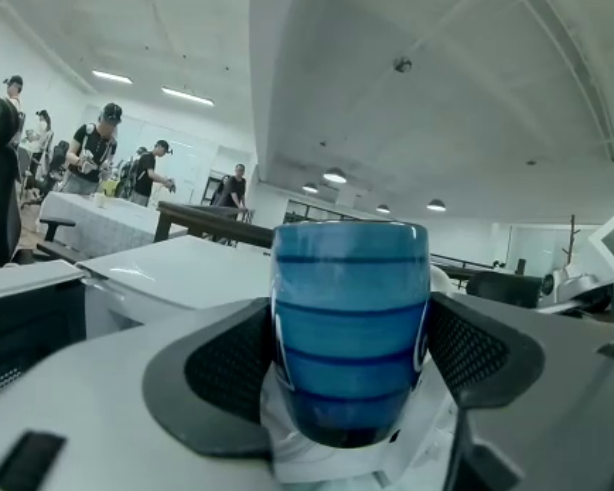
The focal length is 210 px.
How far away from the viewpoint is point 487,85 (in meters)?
1.61

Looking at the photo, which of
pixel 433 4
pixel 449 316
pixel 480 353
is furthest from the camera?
pixel 433 4

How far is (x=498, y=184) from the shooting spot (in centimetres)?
349.3

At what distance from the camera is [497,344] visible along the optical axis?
0.06 meters

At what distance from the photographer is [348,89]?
8.347 ft

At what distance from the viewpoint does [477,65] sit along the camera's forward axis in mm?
1419

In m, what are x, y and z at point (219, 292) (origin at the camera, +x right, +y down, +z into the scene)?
(-0.081, 0.045, 0.202)

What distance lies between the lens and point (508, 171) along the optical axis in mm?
2998

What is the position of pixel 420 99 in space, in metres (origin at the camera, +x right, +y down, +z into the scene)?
(1.586, -2.034, 2.295)

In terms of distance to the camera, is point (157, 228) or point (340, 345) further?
point (157, 228)

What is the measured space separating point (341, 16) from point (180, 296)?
2.80 metres

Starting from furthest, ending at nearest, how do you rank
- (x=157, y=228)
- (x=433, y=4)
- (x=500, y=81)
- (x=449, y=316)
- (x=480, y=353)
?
(x=500, y=81) > (x=433, y=4) > (x=157, y=228) > (x=449, y=316) > (x=480, y=353)

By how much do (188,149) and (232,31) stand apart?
8.971 ft

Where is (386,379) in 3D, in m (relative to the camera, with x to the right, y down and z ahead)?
(0.035, 0.067, 0.095)

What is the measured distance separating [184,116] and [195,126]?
367 mm

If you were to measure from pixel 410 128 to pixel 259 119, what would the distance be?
2.47m

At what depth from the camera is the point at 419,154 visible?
141.97 inches

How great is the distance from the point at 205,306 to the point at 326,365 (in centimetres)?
11.1

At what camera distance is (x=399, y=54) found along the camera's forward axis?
1711 mm

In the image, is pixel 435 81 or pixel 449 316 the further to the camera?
pixel 435 81

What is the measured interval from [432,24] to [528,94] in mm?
1664

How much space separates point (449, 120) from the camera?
2.48 m

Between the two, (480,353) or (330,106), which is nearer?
(480,353)
